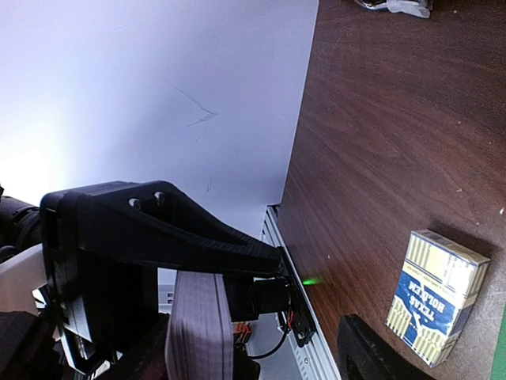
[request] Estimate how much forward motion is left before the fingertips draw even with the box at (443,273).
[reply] 4.9 cm.
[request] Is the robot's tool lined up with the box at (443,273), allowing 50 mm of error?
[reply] No.
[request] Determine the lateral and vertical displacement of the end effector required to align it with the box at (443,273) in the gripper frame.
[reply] Right: 12.7 cm, down: 2.6 cm.
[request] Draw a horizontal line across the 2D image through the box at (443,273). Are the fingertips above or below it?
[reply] Below.
